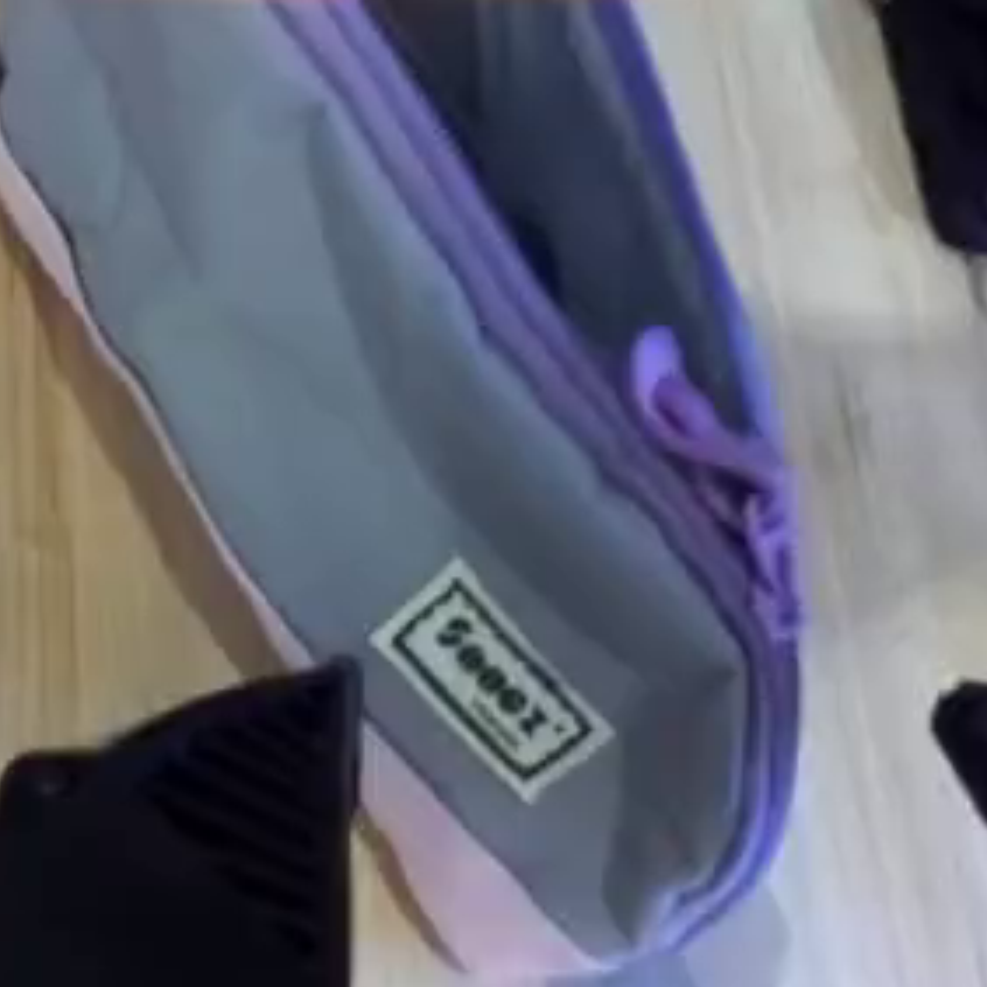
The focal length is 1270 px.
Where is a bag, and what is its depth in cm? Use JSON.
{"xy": [414, 316], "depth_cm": 18.6}
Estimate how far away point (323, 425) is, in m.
0.203
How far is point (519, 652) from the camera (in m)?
0.206
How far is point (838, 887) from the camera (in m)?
0.288
